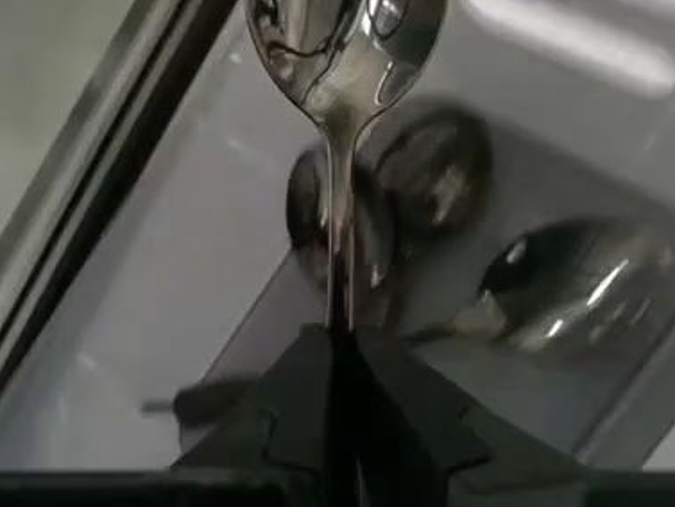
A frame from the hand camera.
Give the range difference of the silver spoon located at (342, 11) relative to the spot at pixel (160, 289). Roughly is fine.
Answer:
-0.16 m
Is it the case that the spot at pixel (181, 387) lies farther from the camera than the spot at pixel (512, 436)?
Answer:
yep
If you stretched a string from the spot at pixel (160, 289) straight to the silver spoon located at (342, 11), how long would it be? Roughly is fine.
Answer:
0.19 m
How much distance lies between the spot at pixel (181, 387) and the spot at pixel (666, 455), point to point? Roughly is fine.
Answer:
0.17 m
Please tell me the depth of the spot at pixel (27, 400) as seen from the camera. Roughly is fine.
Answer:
0.27 m
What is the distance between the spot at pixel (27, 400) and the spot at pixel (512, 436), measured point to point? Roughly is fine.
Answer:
0.27 m
